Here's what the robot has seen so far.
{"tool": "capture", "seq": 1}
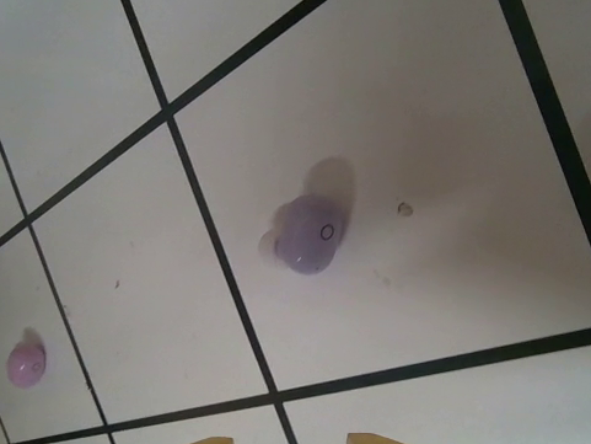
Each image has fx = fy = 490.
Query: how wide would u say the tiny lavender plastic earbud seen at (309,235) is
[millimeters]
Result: Around 16 millimeters.
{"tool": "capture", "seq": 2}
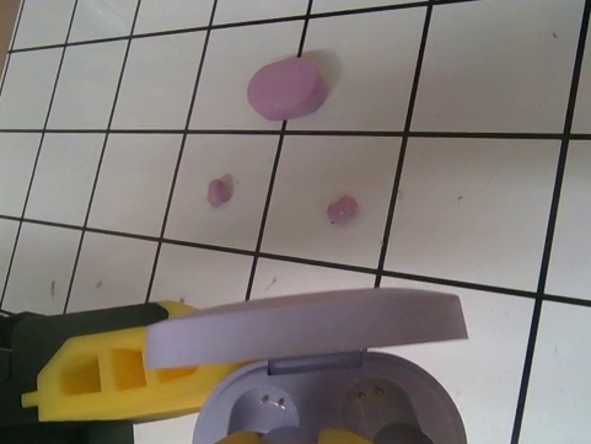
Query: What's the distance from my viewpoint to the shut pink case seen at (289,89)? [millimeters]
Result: Around 364 millimeters.
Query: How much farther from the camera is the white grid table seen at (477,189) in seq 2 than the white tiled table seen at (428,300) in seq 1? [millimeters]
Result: 190 millimeters.
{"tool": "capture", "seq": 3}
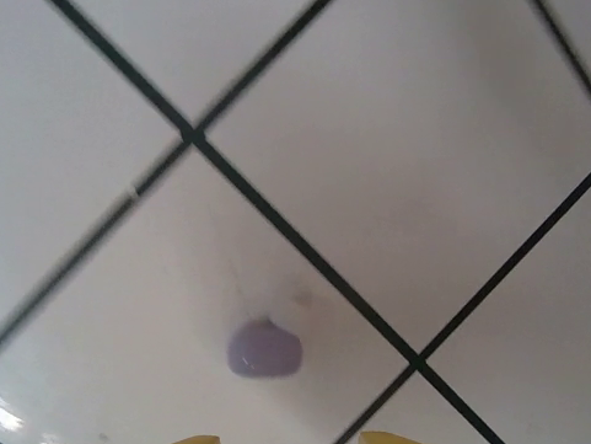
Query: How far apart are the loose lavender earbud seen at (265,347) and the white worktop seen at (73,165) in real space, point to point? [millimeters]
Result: Around 73 millimeters.
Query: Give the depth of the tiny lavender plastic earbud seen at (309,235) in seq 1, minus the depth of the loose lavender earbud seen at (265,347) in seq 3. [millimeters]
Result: -20 millimeters.
